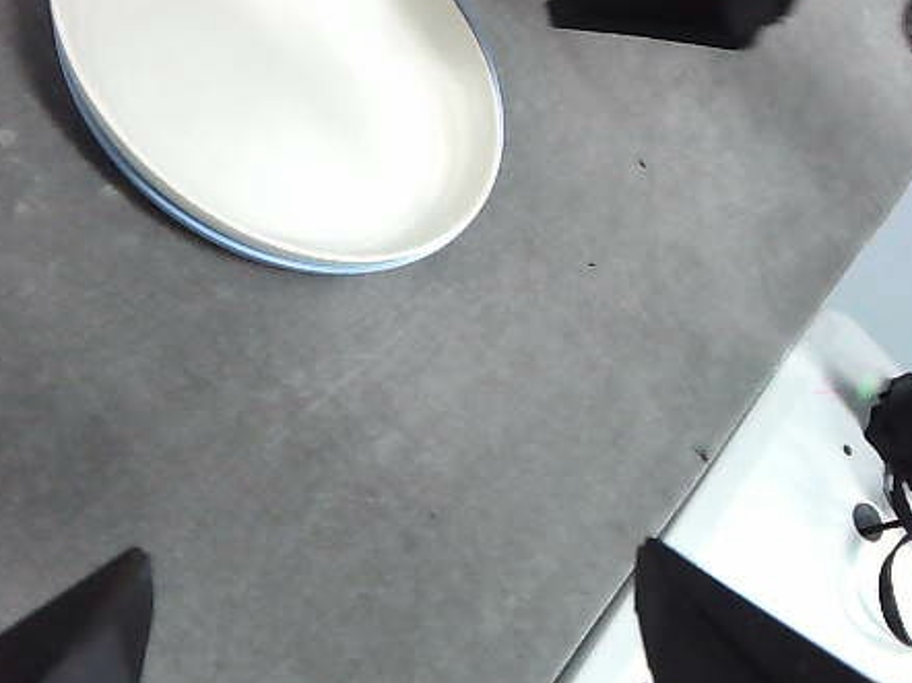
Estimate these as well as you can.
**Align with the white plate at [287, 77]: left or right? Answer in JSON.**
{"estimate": "left"}

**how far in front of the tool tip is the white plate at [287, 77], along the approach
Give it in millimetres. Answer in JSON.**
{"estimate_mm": 334}

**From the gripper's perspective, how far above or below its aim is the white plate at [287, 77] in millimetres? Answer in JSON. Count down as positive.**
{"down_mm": -36}

